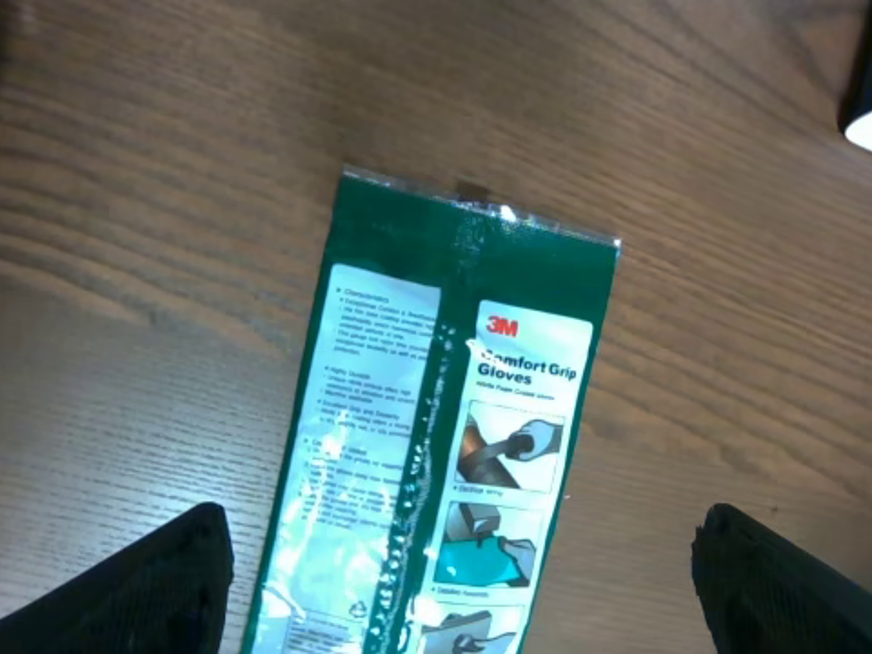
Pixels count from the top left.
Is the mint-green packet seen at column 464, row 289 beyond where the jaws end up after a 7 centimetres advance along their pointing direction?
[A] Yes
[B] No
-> [A] Yes
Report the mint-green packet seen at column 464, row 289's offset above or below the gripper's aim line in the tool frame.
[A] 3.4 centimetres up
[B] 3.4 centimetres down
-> [B] 3.4 centimetres down
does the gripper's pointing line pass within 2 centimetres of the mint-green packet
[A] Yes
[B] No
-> [B] No
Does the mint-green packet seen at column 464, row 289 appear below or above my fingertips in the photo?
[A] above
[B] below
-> [A] above
